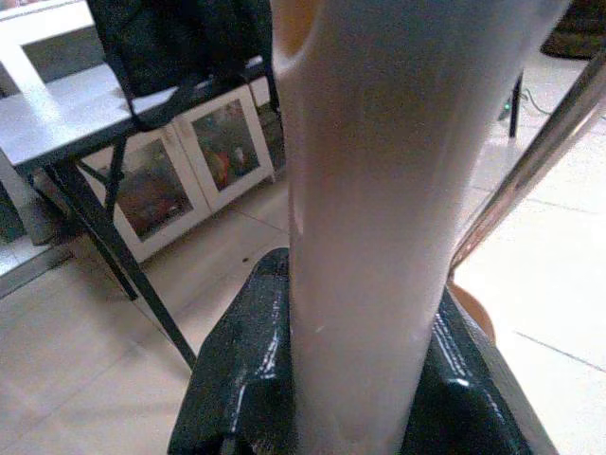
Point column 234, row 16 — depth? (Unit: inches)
20.7 in

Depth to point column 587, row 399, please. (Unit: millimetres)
684 mm

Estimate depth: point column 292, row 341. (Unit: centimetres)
6.3 cm

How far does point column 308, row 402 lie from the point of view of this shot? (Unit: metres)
0.061 m

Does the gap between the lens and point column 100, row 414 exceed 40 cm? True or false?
True

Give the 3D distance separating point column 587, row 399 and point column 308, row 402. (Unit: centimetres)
84.9 cm

